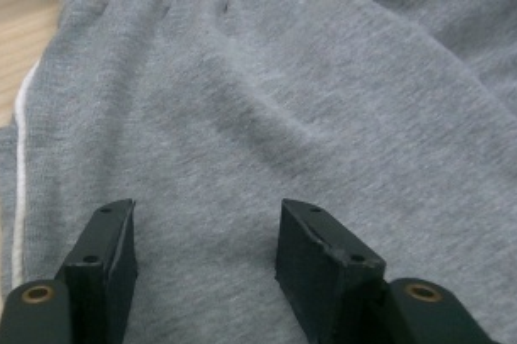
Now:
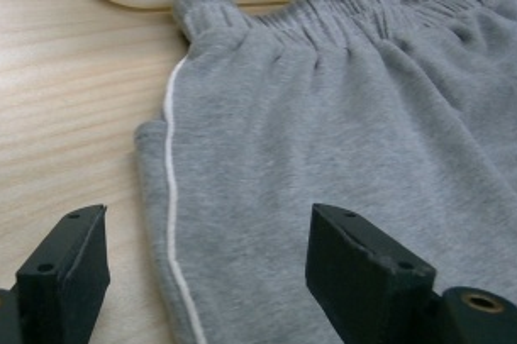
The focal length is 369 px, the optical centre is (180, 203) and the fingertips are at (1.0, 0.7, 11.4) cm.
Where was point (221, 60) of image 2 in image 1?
[83, 28]
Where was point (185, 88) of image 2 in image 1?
[43, 74]
